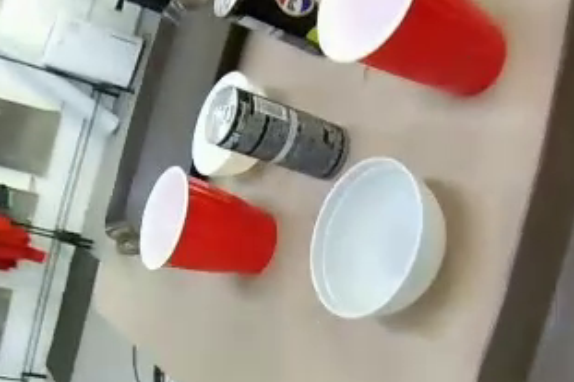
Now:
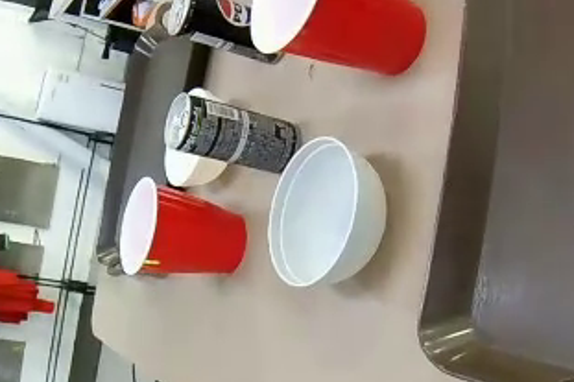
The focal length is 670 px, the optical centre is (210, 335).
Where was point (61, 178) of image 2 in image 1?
[62, 126]
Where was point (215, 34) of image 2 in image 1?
[265, 19]
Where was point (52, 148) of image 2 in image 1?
[56, 95]
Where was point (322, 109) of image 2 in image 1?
[378, 119]
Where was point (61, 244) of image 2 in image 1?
[57, 193]
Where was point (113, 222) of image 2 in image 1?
[124, 194]
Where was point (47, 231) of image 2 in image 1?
[43, 179]
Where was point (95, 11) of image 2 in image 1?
out of view
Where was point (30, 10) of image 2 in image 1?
out of view
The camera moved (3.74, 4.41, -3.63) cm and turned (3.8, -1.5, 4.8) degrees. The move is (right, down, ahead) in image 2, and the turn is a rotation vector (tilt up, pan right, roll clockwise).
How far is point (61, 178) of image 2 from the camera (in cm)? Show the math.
In image 1: (62, 126)
Lens distortion: too large to triangulate
Depth by eye ≈ 459.9 cm
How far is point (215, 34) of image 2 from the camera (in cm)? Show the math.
In image 1: (265, 19)
Lens distortion: too large to triangulate
Depth by eye ≈ 60.2 cm
